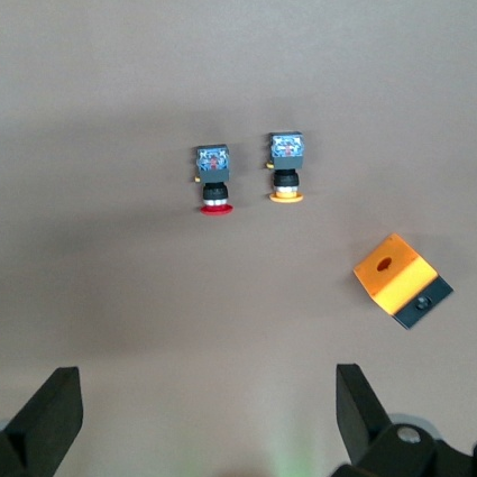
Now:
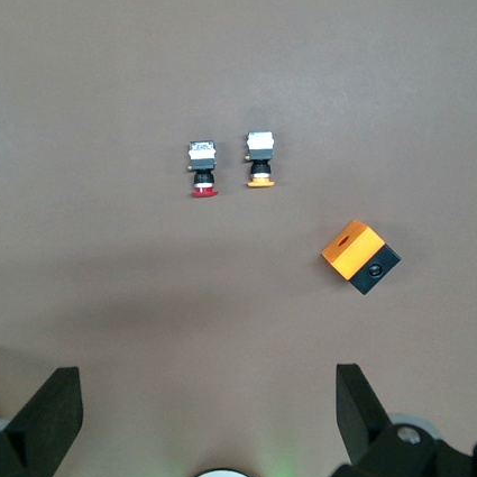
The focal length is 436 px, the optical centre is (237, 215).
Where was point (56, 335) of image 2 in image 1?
[45, 366]
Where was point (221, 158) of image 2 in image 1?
[236, 164]
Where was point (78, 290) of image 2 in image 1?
[66, 318]
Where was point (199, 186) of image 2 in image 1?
[209, 204]
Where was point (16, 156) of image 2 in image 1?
out of view
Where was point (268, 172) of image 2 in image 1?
[296, 184]
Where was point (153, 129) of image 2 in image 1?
[147, 128]
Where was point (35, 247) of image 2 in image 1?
[8, 273]
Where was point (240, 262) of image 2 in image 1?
[258, 282]
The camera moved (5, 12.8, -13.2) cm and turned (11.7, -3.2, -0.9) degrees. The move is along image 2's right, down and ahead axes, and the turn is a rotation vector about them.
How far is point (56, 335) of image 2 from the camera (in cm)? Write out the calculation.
Match in image 1: (45, 366)
Lens distortion: small
With the camera's turn undone = (45, 366) rotated by (-11.7, 3.2, 0.9) degrees = (53, 466)
Parallax in y = 466 - 335 = 131 px
Pixels from centre = 466 - 215 = 251 px
Depth = (focal length * move down - pixels from centre * move ahead) / parallax = (436 * 12.8 - 251 * (-13.2)) / 131 = (5580.8 - (-3313.2)) / 131 = 8894 / 131 = 67.9 cm
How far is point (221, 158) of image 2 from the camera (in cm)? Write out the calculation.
Match in image 1: (236, 164)
Lens distortion: small
With the camera's turn undone = (236, 164) rotated by (-11.7, 3.2, 0.9) degrees = (261, 254)
Parallax in y = 254 - 158 = 96 px
Pixels from centre = 254 - 215 = 39 px
Depth = (focal length * move down - pixels from centre * move ahead) / parallax = (436 * 12.8 - 39 * (-13.2)) / 96 = (5580.8 - (-514.8)) / 96 = 6095.6 / 96 = 63.5 cm
